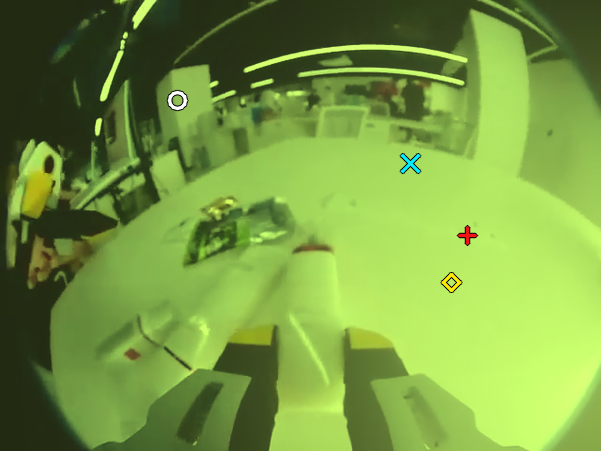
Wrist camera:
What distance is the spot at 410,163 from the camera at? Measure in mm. 484 millimetres.
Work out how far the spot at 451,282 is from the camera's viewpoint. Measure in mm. 163 millimetres, roughly.
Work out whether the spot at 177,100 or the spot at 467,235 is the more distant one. The spot at 177,100 is the more distant one.
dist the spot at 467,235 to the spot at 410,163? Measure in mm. About 339 millimetres apart.
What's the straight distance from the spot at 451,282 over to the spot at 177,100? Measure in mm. Somewhere around 4154 millimetres.
